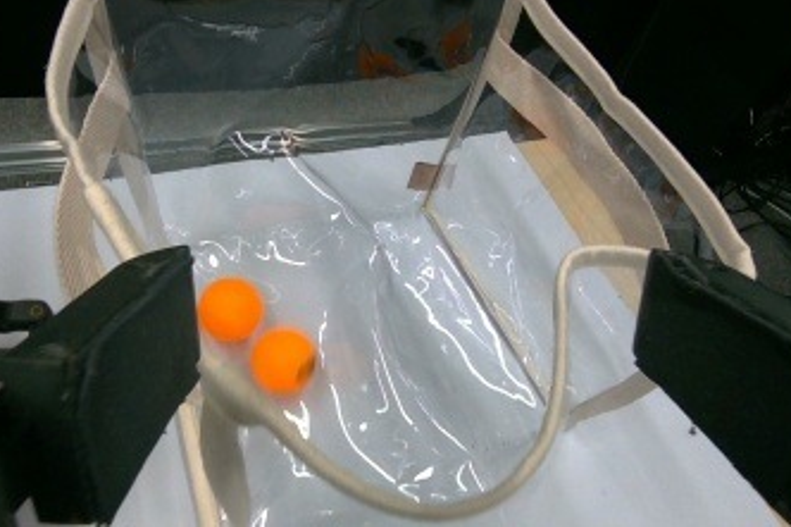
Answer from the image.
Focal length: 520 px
> Width of the orange ball seen at column 232, row 306 please. (Unit: inches)
~1.6 inches
